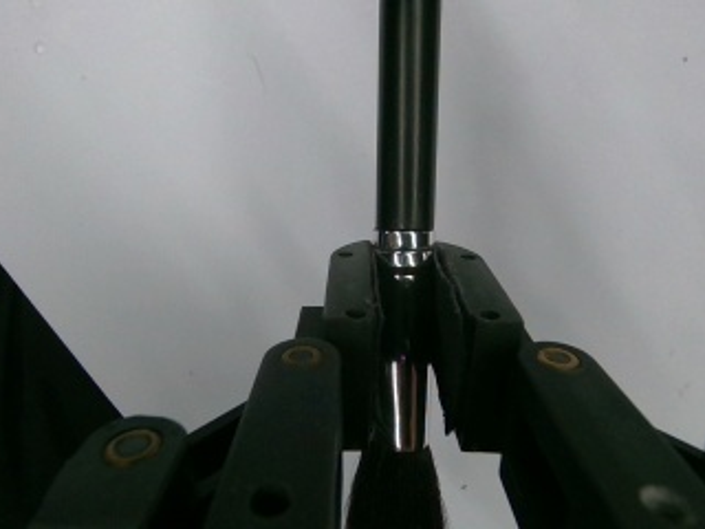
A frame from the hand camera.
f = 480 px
Find the depth of point x=532, y=206.

approx. 0.167 meters

Let me know the depth of the black brush near x=406, y=122.

approx. 0.081 meters

Okay, point x=666, y=188 versus point x=402, y=82: which one's closer to the camera?

point x=402, y=82

How far does point x=668, y=206 lie from the point of view of this shot?

approx. 0.167 meters

In this picture, how far from the camera is point x=250, y=91?

approx. 0.163 meters

